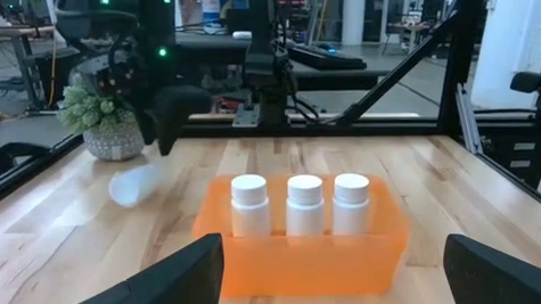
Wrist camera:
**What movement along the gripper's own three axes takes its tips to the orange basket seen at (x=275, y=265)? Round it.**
left 1 in, down 5 in and forward 7 in

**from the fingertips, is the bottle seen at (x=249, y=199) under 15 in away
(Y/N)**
Y

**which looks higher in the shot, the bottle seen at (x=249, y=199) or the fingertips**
the bottle seen at (x=249, y=199)

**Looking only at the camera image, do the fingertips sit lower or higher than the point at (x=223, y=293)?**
higher

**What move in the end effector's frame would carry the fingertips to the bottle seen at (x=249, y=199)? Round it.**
left 2 in, down 3 in and forward 9 in

